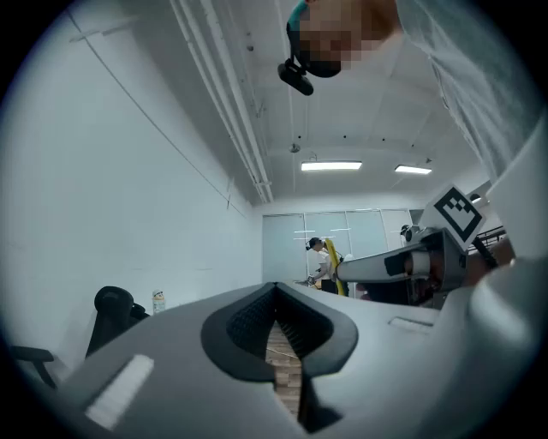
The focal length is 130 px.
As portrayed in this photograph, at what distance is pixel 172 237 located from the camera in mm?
959

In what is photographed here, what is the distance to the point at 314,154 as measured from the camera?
8.535ft

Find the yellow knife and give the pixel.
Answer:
(331, 255)

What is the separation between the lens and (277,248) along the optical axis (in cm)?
303.7

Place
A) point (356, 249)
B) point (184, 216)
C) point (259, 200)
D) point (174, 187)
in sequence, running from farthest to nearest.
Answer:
point (259, 200)
point (356, 249)
point (184, 216)
point (174, 187)

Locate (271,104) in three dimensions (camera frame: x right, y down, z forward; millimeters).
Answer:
(-53, -2186, 1945)

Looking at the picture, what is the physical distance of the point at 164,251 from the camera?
2.817 ft

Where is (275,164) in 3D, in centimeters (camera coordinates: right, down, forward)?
(3.7, -145.8, 317.8)

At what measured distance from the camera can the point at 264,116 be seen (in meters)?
2.174

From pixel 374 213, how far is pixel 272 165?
9.865 feet

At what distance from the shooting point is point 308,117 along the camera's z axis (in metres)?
2.128

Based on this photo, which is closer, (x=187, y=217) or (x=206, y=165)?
(x=187, y=217)

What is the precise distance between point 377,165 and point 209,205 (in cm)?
409.6

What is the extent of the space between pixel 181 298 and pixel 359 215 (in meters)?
3.790

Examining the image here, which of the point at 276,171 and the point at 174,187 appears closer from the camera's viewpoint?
the point at 174,187

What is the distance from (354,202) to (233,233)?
3.103 metres

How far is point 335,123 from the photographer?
2192mm

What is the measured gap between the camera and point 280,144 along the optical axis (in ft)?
9.191
